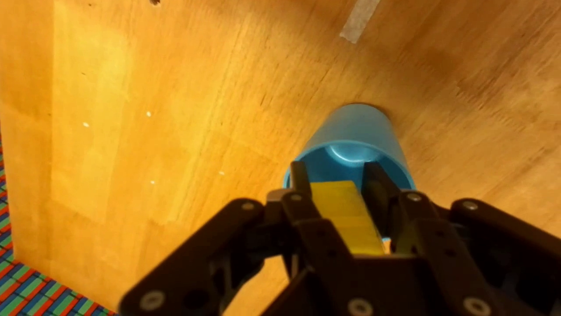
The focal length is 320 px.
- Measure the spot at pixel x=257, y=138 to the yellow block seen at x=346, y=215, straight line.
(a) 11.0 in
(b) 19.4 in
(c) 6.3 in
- (c)
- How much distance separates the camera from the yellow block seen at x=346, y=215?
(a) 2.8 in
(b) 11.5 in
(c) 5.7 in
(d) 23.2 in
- (c)
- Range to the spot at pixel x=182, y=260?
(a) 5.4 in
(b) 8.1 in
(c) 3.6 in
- (c)
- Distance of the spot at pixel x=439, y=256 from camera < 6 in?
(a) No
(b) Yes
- (b)
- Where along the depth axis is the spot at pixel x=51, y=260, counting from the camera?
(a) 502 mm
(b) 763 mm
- (a)
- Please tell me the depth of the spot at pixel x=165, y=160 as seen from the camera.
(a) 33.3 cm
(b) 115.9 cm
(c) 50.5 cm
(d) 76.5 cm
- (a)
